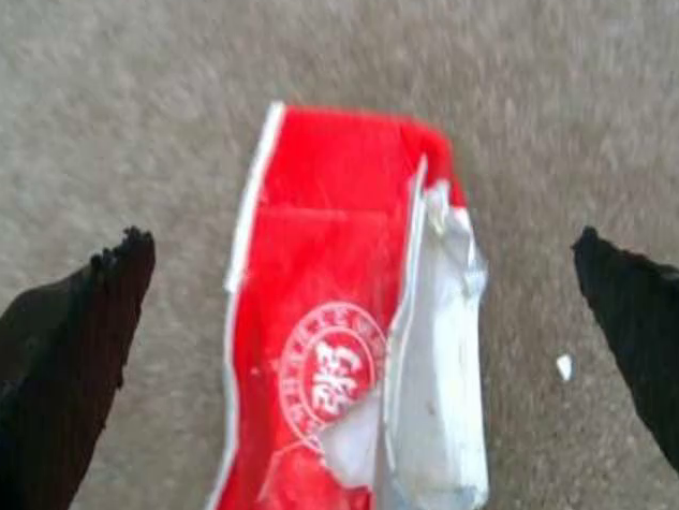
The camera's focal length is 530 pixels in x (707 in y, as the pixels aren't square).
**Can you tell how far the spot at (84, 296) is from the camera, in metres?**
Around 0.094 metres

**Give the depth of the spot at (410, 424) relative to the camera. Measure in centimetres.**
Around 18.4 centimetres

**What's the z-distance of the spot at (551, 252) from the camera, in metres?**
Around 0.230 metres

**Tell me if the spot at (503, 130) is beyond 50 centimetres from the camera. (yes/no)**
No

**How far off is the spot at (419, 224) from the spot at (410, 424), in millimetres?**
Around 60 millimetres

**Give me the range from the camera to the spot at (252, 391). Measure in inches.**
Around 8.2 inches

